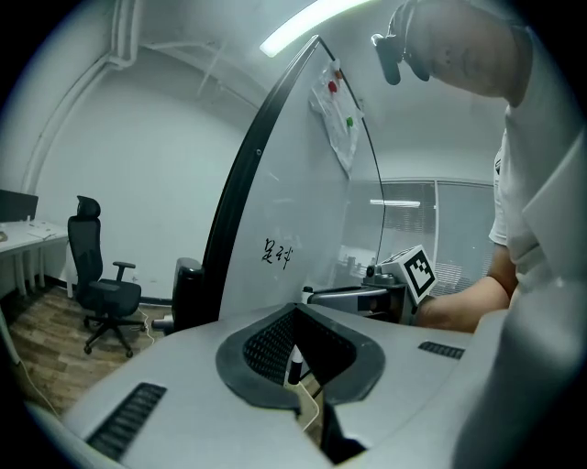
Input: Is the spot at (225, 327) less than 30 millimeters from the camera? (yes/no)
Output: No
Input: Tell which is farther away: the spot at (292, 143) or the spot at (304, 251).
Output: The spot at (304, 251)
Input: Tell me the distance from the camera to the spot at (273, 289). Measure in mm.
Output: About 163 millimeters
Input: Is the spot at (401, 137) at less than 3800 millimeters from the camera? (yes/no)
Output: Yes
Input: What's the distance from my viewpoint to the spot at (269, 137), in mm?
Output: About 127 millimeters
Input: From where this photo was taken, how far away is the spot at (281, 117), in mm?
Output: About 133 millimeters
